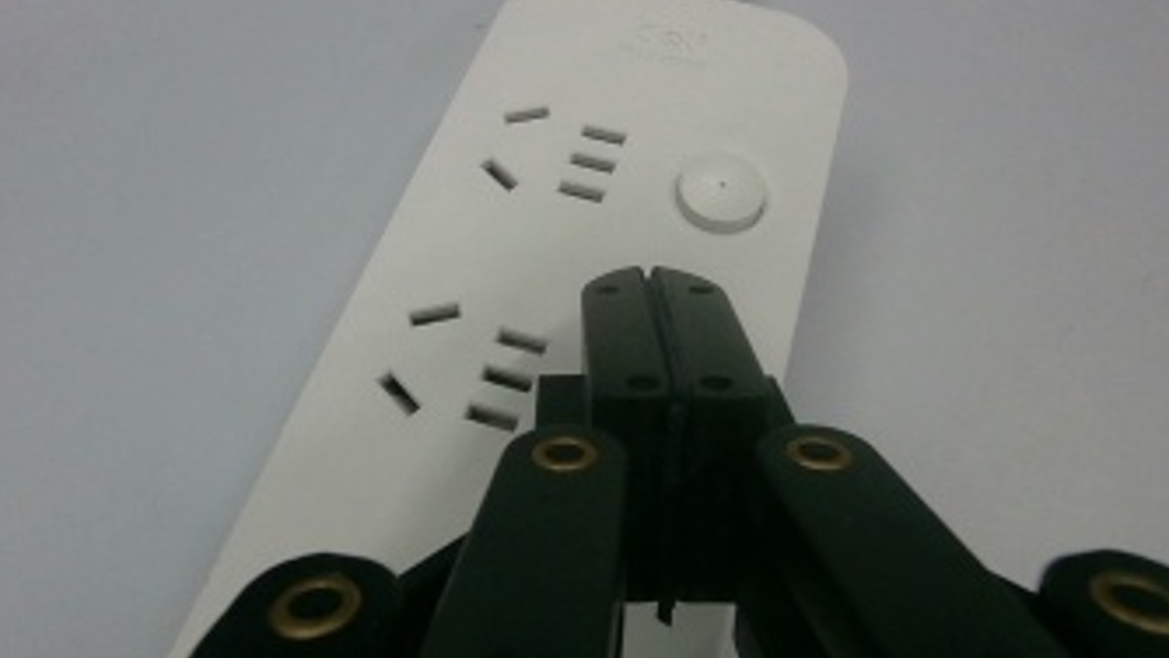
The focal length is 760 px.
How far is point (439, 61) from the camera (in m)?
0.186
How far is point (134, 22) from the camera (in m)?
0.194
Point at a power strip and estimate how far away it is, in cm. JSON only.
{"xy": [554, 271], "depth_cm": 12.4}
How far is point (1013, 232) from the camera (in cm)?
16.2
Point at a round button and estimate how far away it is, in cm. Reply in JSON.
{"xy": [719, 197], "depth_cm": 12.7}
